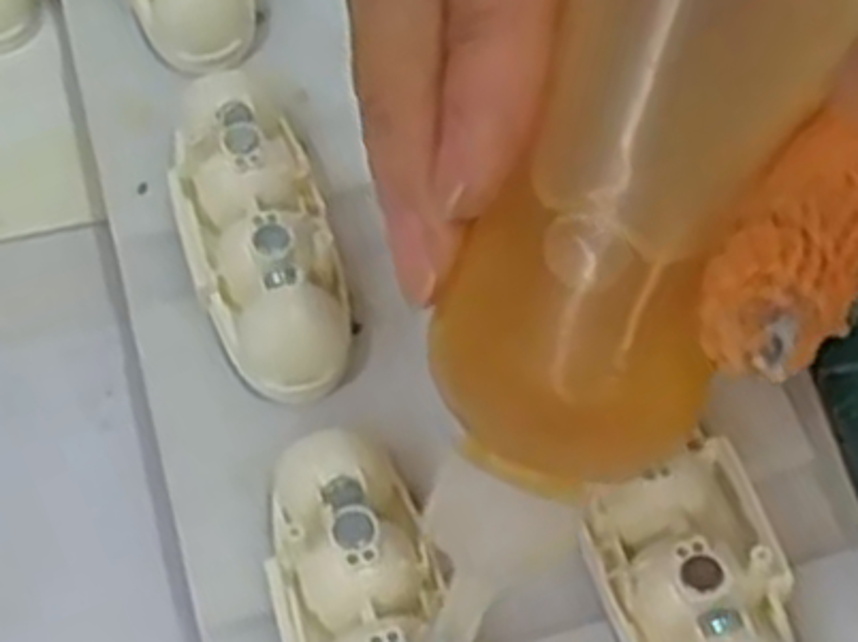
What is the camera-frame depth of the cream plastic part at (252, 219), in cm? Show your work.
Edges: (214, 78), (307, 403)
Real size across the view: about 5.8 cm
Size in pixels = sqrt((307 - 214)^2 + (403 - 78)^2) = 338 px
Focal length: about 1530 px
Distance from the camera = focal length * real size / size in pixels = 1530 * 5.8 / 338 = 26.3 cm
